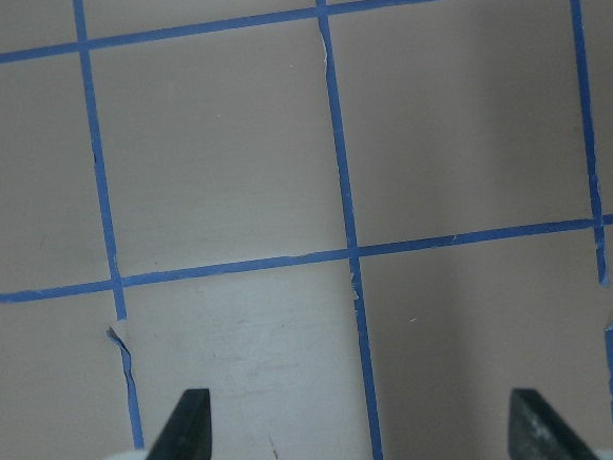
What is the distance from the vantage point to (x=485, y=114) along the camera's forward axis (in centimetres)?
47.0

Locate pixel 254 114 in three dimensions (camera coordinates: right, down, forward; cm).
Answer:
(-5.1, -11.4, 48.2)

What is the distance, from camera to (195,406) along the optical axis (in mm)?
135

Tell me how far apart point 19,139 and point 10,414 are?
0.930 feet

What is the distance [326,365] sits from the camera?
1.619 ft

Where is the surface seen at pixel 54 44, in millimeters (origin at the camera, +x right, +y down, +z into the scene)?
(-251, -185, 489)

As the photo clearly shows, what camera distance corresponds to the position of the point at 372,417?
1.621 ft

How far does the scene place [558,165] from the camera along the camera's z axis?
46.9 cm

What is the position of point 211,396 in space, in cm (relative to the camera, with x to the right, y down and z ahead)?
(-9.7, 16.9, 50.2)

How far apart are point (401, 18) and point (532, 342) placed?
13.56 inches

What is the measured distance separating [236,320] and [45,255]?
0.205 meters

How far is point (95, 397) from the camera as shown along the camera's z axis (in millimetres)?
509

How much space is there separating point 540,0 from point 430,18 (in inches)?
4.21

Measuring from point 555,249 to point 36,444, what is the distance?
566 mm

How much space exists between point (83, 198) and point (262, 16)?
0.835ft

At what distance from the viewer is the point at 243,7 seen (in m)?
0.477

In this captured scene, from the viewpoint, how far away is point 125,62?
1.596 ft

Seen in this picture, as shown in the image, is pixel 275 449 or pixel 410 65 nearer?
pixel 410 65

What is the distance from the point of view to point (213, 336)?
0.498 meters
